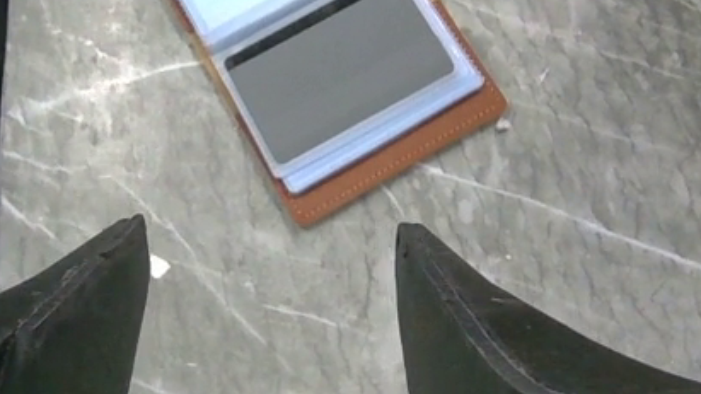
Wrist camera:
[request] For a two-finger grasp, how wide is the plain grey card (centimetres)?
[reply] 5.2 cm.
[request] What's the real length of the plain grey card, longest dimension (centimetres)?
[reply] 8.6 cm.
